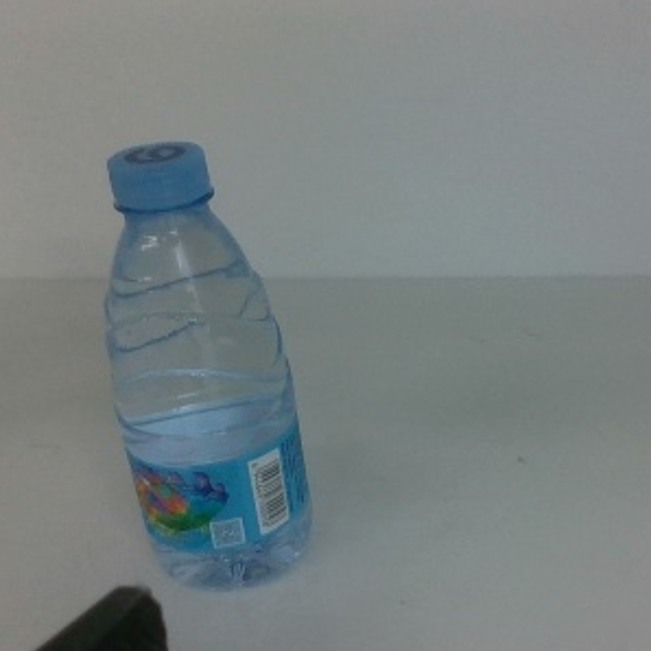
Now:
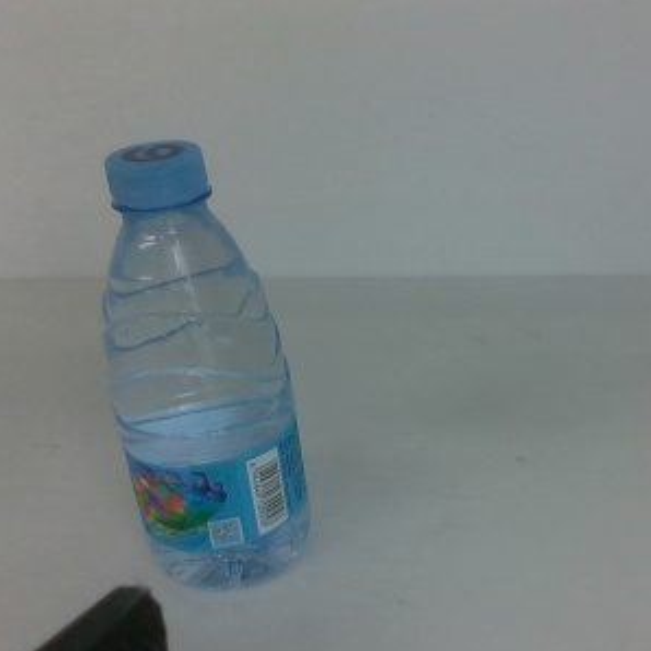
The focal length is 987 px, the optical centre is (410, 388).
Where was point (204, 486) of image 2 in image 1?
[206, 486]
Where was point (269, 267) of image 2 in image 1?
[271, 268]
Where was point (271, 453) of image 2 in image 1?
[273, 453]
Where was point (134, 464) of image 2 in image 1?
[136, 464]
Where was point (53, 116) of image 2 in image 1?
[56, 118]
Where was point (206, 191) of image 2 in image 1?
[208, 192]
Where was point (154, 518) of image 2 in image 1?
[155, 519]
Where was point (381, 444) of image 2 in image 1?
[382, 445]
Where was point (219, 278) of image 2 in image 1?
[221, 279]
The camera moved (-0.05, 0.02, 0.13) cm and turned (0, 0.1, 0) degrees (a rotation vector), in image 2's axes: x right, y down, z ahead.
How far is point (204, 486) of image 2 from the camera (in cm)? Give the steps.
Match in image 1: (206, 486)
Lens distortion: small
With the camera's turn undone = (206, 486) rotated by (0, -0.1, 0) degrees = (204, 486)
Parallax in x = 204 - 204 = 0 px, too small to triangulate
Depth ≈ 35.8 cm
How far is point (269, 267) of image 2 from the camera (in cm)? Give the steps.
Match in image 1: (271, 268)
Lens distortion: small
With the camera's turn undone = (271, 268) rotated by (0, -0.1, 0) degrees = (269, 268)
Parallax in y = 268 - 267 = 1 px, too small to triangulate
Depth ≈ 66.3 cm
